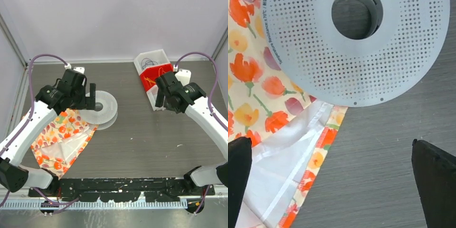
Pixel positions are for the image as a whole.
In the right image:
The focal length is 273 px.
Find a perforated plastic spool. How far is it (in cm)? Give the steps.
Position in the image: (397, 53)
Opposite edges: (265, 33), (446, 33)
Size in pixels = 446 - 265 = 181 px
Physical size ≈ 19.3 cm
Depth = focal length * physical size / size in pixels = 273 * 19.3 / 181 = 29.1 cm
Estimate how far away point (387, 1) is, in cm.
28.4
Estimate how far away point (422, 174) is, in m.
0.133
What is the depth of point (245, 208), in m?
0.369
